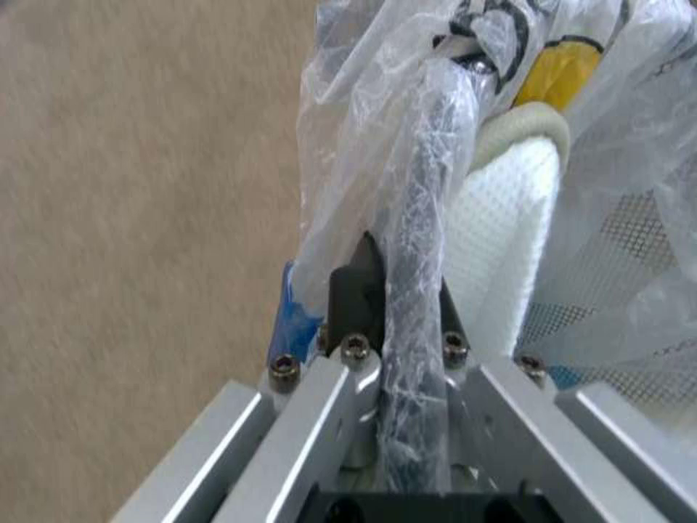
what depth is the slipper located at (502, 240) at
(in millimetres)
Looking through the camera, the slipper located at (502, 240) is about 134 millimetres away.
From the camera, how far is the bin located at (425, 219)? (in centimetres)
The bin located at (425, 219) lies at roughly 9.0 centimetres from the camera.
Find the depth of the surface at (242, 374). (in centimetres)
From the lens, the surface at (242, 374) is about 38.0 centimetres away.
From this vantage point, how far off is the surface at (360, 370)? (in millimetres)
Seen from the camera, the surface at (360, 370) lies at a depth of 91 millimetres.
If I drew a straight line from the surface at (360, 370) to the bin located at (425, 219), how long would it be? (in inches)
The distance separating the surface at (360, 370) and the bin located at (425, 219) is roughly 1.3 inches.
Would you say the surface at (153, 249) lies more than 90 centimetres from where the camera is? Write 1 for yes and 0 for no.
0
